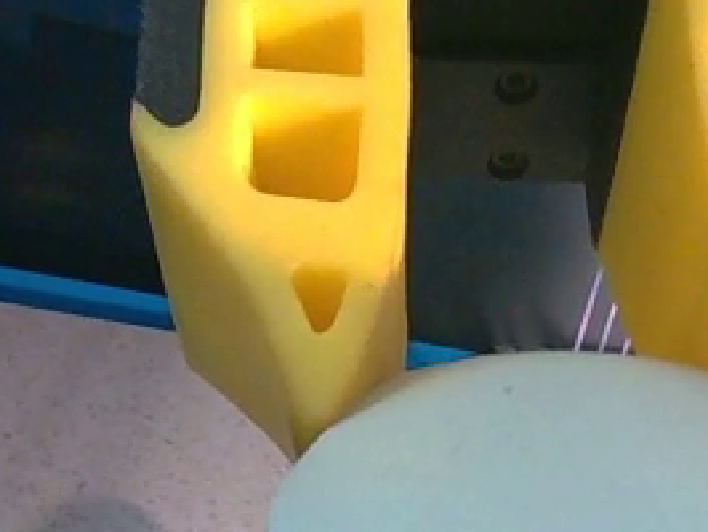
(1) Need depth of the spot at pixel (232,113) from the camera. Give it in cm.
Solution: 9.8 cm
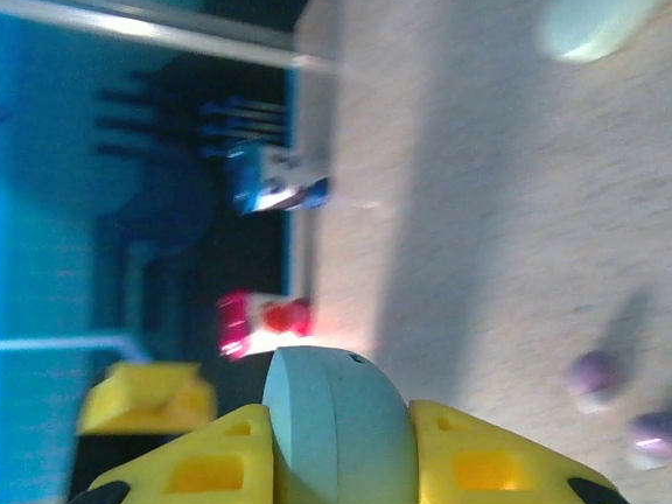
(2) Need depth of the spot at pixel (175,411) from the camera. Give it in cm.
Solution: 17.9 cm
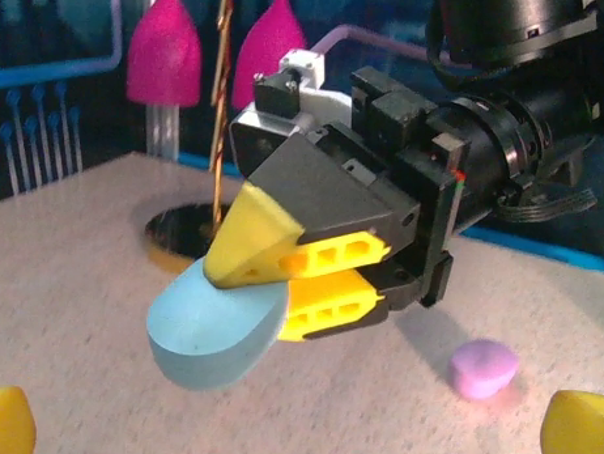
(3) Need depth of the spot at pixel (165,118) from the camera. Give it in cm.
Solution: 84.0 cm
